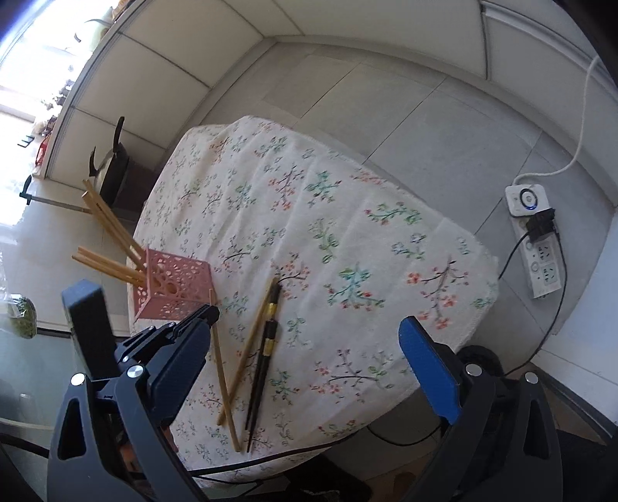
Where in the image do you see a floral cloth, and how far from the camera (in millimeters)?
(309,216), 247 millimeters

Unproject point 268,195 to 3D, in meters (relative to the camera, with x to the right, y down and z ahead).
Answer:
(-0.046, -0.075, 0.288)

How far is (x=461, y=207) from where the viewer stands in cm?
39.0

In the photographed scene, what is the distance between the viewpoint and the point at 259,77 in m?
0.88

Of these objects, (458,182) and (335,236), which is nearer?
(335,236)

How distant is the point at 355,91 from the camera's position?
57.5 centimetres

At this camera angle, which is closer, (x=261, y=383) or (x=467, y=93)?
(x=261, y=383)

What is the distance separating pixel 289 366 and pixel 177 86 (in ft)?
4.16

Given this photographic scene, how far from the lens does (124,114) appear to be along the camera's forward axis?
0.74 meters

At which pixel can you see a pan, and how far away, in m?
(112, 170), 0.694 m

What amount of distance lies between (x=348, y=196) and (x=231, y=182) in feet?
0.62

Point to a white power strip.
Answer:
(541,265)

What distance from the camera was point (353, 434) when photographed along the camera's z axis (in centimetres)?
19.6

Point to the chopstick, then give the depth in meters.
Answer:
(220, 371), 0.273 meters

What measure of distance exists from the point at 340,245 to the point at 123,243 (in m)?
0.24

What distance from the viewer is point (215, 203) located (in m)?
0.35

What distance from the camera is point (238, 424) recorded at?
0.25 meters

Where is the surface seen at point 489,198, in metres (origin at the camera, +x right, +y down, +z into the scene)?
(0.367, -0.114, 0.358)

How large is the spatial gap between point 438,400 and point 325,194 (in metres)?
0.21

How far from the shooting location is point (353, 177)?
23.3cm

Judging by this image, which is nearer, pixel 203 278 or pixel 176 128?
pixel 203 278
